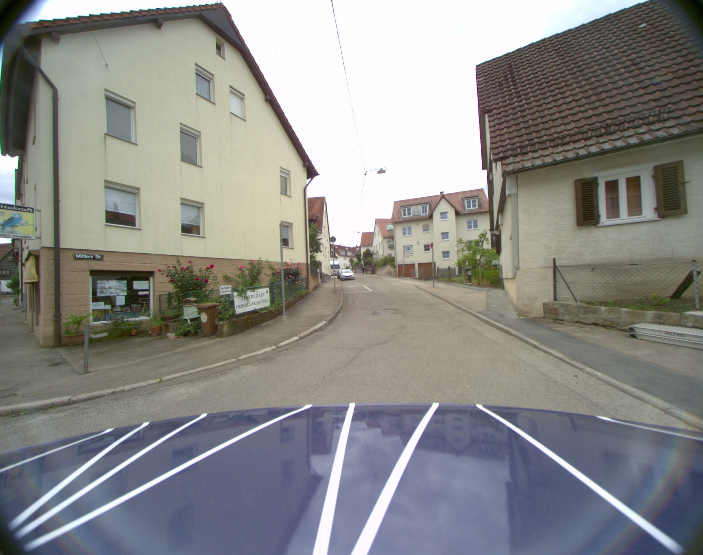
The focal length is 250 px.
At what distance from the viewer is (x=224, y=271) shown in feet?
36.1

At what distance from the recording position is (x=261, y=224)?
41.1 feet

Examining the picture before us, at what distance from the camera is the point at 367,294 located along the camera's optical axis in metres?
15.3

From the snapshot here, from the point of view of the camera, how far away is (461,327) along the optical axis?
6.69 meters

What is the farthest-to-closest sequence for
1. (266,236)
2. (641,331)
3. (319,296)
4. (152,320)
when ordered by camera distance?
(319,296) → (266,236) → (152,320) → (641,331)

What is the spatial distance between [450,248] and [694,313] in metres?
29.8

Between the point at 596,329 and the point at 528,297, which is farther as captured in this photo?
the point at 528,297

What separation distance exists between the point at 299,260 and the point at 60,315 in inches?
369

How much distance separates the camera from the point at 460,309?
863cm

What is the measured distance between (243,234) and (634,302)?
1325 centimetres

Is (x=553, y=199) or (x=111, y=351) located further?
(x=111, y=351)

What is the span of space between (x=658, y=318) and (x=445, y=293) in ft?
27.4

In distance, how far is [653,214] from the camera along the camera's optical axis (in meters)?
5.34

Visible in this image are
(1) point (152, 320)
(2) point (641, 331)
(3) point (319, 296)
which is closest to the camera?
(2) point (641, 331)

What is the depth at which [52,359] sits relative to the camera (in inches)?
245

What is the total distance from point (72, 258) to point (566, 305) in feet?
44.3

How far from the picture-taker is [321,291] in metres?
16.9

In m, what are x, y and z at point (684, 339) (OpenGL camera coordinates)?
(5.36, -0.96, -3.99)

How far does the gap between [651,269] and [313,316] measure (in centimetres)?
880

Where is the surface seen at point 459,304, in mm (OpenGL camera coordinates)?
(4073, -935, -9456)

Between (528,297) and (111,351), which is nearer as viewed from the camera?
(528,297)

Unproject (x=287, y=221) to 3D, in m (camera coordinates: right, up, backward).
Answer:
(-3.69, 3.28, -13.90)

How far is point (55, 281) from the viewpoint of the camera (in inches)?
274
